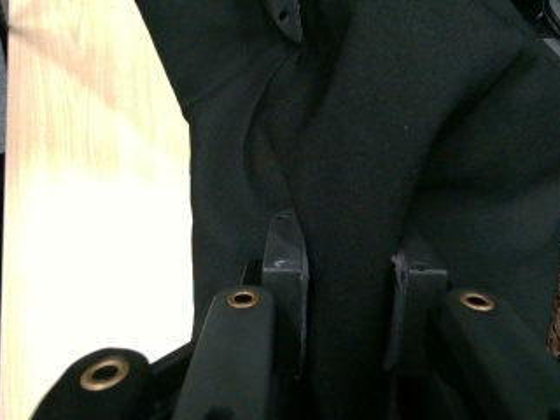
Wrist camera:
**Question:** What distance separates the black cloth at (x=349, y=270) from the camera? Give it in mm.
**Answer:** 79 millimetres

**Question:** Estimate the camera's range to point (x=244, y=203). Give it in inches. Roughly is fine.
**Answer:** 4 inches

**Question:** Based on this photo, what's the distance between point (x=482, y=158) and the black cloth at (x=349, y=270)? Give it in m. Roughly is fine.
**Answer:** 0.04 metres

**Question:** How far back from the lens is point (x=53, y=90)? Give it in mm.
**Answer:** 416 millimetres

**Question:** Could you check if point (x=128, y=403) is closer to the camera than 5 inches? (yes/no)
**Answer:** yes

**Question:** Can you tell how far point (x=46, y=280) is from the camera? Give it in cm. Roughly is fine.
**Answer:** 36 centimetres

